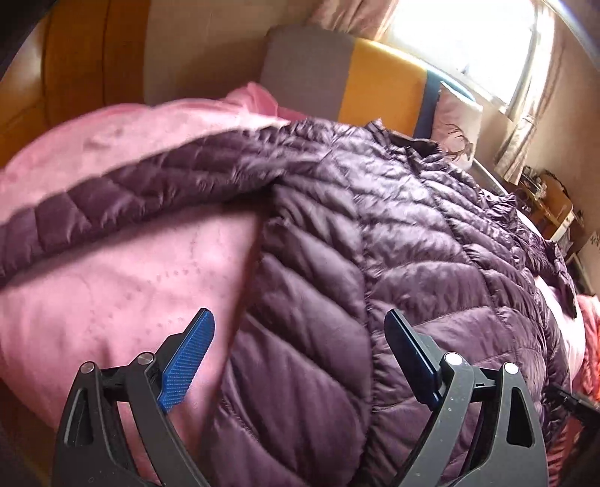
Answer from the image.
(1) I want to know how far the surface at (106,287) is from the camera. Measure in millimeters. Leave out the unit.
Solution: 132
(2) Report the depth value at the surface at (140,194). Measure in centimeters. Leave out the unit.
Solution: 17.3
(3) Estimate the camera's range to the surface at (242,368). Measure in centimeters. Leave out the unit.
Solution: 10.6
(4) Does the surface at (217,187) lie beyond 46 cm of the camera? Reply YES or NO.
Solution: NO
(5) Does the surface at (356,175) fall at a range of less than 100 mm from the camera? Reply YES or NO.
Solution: NO
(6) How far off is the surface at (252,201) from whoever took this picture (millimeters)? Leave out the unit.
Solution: 221
